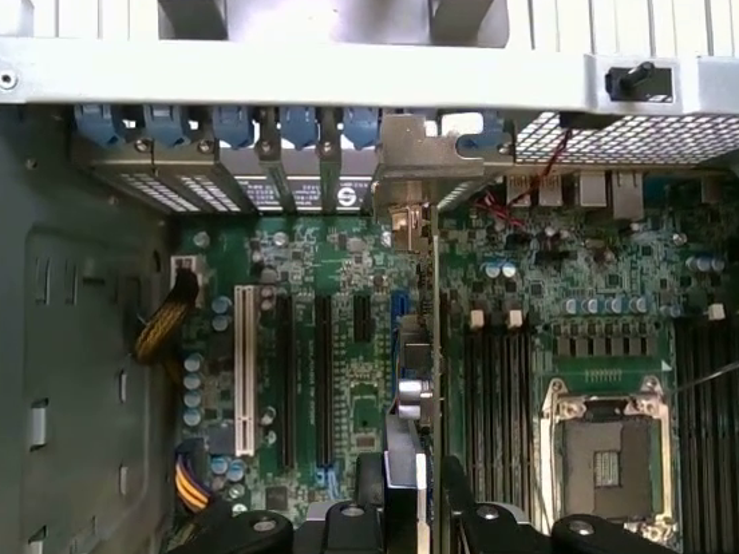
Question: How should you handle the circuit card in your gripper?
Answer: Hold it gently by its edges and avoid pressing on its components.

Question: How far is the processor socket at column 607, row 447 from me, looking through this camera, in centimeters? Tell me briefly.
Answer: About 29.0 cm from the camera.

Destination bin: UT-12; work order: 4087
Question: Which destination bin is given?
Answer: Bin UT-12

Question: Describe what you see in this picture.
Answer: I'm looking down into an open computer case with a green motherboard, and my black gripper is holding an expansion card upright over the board's slots.

